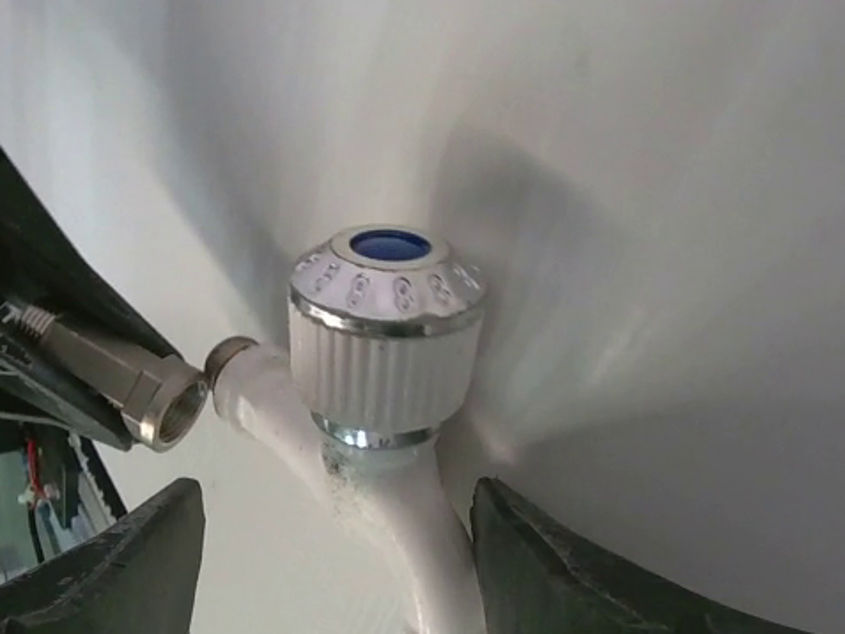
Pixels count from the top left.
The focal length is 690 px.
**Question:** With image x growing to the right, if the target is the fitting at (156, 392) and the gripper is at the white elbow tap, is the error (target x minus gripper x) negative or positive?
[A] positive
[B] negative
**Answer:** B

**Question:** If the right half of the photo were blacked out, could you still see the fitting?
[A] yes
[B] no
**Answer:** A

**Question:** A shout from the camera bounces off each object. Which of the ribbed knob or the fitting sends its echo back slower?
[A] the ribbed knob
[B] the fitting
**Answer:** B

